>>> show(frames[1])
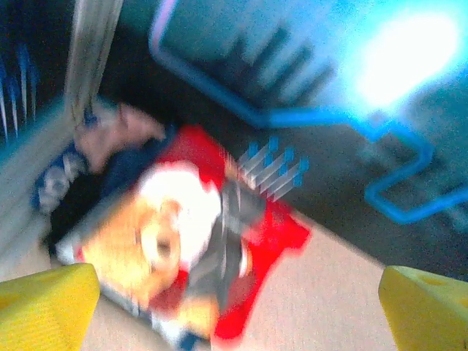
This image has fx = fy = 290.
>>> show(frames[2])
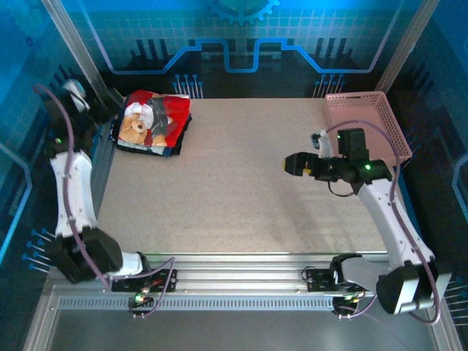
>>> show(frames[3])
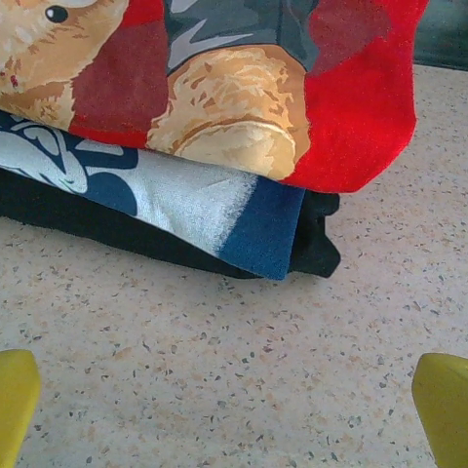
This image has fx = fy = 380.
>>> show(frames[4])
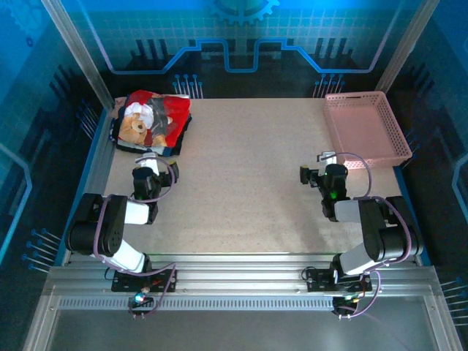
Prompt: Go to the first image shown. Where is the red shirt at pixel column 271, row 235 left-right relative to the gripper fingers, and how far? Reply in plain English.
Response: Best guess: 4.3 centimetres to the right.

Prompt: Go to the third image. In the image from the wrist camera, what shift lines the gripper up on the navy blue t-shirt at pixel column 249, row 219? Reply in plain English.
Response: Roughly 0.9 centimetres to the right and 0.7 centimetres up.

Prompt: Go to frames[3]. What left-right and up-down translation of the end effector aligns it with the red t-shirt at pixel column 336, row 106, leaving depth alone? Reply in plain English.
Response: Go 3.9 centimetres to the right and 5.2 centimetres up.

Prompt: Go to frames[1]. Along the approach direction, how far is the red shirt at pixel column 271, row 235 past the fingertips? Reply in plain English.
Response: About 23.0 centimetres along the axis.

